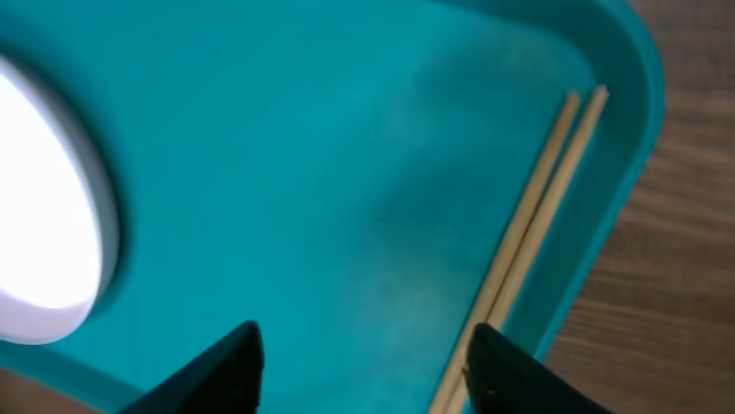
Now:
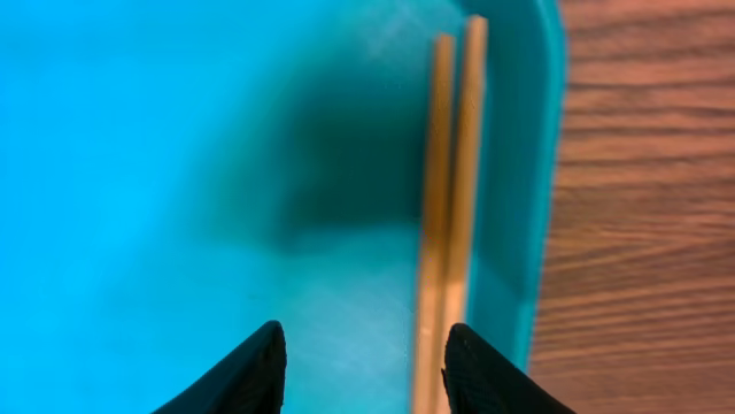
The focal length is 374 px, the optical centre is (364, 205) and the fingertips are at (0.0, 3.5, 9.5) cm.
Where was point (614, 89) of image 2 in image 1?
[690, 157]
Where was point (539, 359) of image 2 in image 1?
[563, 340]
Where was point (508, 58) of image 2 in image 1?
[615, 122]
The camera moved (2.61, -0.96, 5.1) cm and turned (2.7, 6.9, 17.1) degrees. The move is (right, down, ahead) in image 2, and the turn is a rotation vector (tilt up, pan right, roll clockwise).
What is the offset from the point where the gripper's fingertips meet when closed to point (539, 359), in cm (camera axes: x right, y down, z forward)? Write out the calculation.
Match in image 1: (563, 340)
Lens distortion: small
Without the rotation = (563, 340) rotated by (-2.7, -6.9, -17.1) degrees = (543, 296)
Parallax in y = 296 - 359 = -63 px
Pixels from centre = 296 - 205 = 91 px
Depth = (focal length × move down - pixels from centre × move ahead) / parallax = (374 × (-0.96) - 91 × 5.1) / (-63) = (-359.04 - 464.1) / (-63) = -823.14 / (-63) = 13.1 cm
Right of the camera = (x - centre x) × depth / focal length = (539 - 364) × 13.1 / 374 = 6.1 cm
Down from the camera = (y - centre y) × depth / focal length = (359 - 205) × 13.1 / 374 = 5.4 cm
Offset = (right, down, depth) - fingertips = (6.1, 5.4, 13.1) - (0.0, 3.5, 9.5) = (6.1, 1.9, 3.6) cm
Between the fingers? no
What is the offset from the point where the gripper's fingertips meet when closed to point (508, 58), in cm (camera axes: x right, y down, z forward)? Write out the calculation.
Match in image 1: (615, 122)
Lens distortion: small
Without the rotation = (615, 122) rotated by (-2.7, -6.9, -17.1) degrees = (523, 87)
Parallax in y = 87 - 58 = 29 px
Pixels from centre = 87 - 205 = -118 px
Depth = (focal length × move down - pixels from centre × move ahead) / parallax = (374 × (-0.96) - (-118) × 5.1) / 29 = (-359.04 - (-601.8)) / 29 = 242.76 / 29 = 8.4 cm
Right of the camera = (x - centre x) × depth / focal length = (508 - 364) × 8.4 / 374 = 3.2 cm
Down from the camera = (y - centre y) × depth / focal length = (58 - 205) × 8.4 / 374 = -3.3 cm
Offset = (right, down, depth) - fingertips = (3.2, -3.3, 8.4) - (0.0, 3.5, 9.5) = (3.2, -6.8, -1.1) cm
Between the fingers? no
